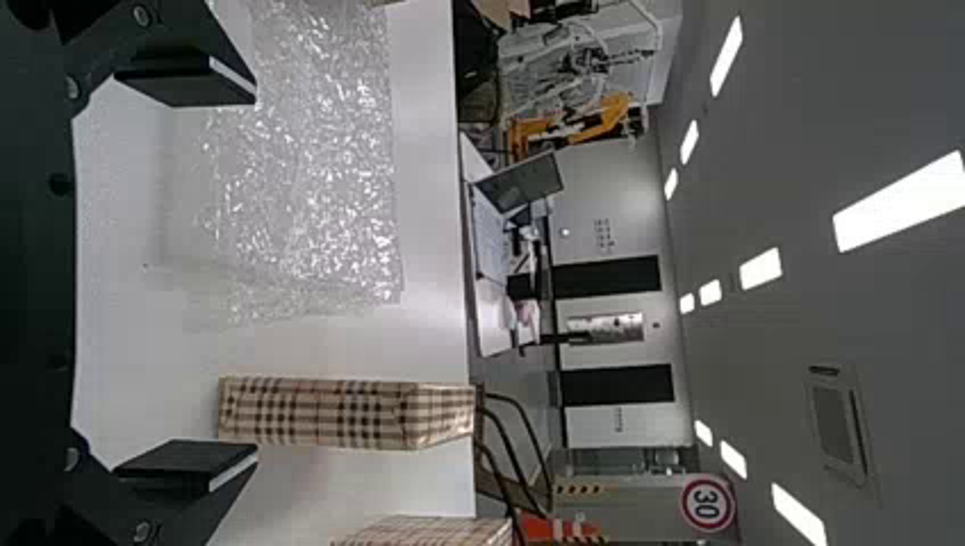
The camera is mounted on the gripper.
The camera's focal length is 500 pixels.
(1) length the plaid box at pixel <285, 412> please
Answer in cm. Leave out the unit.
Solution: 13.0
(2) Which is nearest the camera out of the bubble wrap and the plaid box at pixel <285, 412>?
Solution: plaid box
(3) I'm curious how wide the plaid box at pixel <285, 412> is. Answer in cm. Leave out the unit.
Solution: 2.9
(4) Find the distance between the plaid box at pixel <285, 412> and the bubble wrap at pixel <297, 221>. Answer in cm. Leave out the unit.
Solution: 11.7
